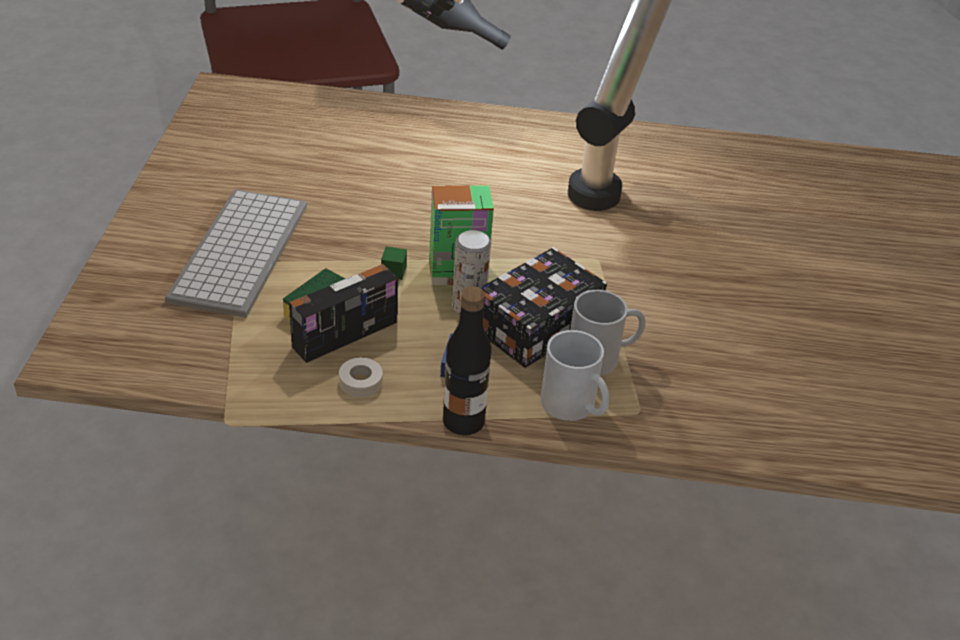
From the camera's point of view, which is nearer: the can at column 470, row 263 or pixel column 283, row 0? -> can at column 470, row 263
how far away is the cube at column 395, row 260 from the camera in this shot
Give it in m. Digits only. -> 1.85
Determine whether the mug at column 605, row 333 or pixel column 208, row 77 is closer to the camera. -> mug at column 605, row 333
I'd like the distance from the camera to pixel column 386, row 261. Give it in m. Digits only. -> 1.85
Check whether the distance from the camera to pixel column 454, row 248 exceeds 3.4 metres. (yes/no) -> No
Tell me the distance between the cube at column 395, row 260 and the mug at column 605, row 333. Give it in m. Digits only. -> 0.38
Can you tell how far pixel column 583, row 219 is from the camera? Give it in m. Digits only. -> 2.02
